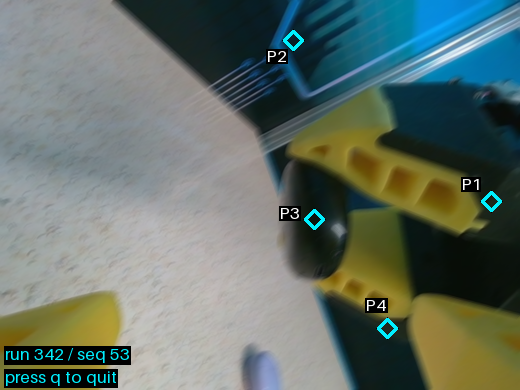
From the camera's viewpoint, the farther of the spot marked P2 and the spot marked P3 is the spot marked P2.
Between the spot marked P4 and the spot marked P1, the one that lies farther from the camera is the spot marked P4.
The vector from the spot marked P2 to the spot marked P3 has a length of 0.55m.
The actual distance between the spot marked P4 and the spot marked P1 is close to 0.08m.
